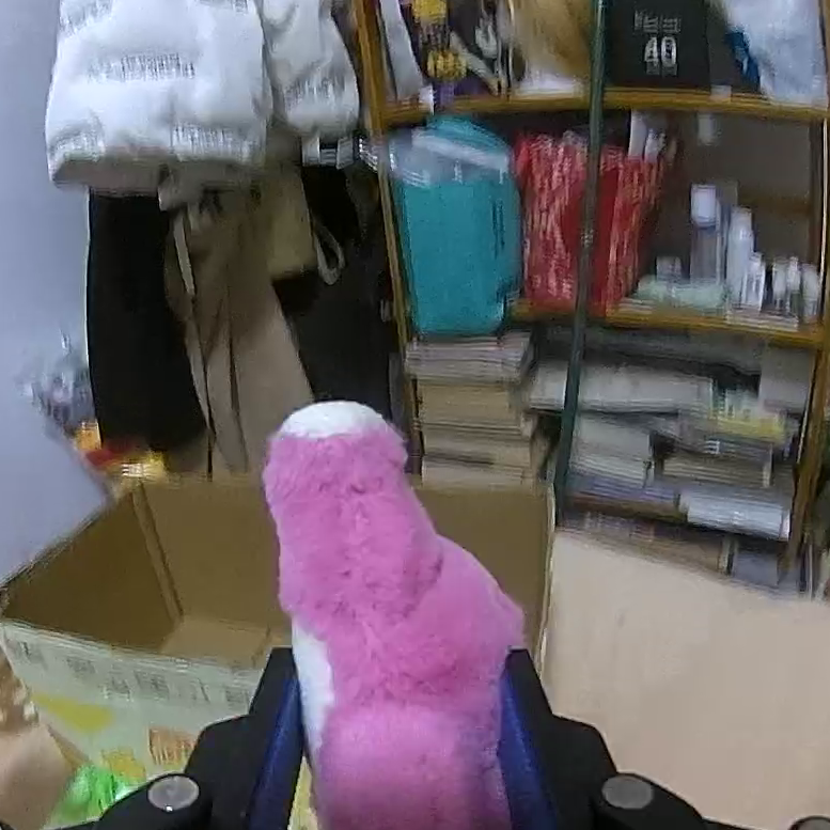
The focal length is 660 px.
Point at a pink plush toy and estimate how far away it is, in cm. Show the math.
Location: (405, 631)
Opposite edges: (305, 724), (499, 700)
Size in the image = √((499 − 305)² + (724 − 700)²) = 195 px
Physical size ≈ 3.2 cm
Distance from the camera = focal length × physical size / size in the image = 660 × 3.2 / 195 = 10.8 cm
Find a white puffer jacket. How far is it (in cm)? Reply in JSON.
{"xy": [198, 33], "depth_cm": 63.0}
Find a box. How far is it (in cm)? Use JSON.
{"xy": [132, 603], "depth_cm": 37.8}
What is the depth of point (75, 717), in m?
0.28
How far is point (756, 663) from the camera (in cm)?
33.8
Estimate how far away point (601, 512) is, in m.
1.10
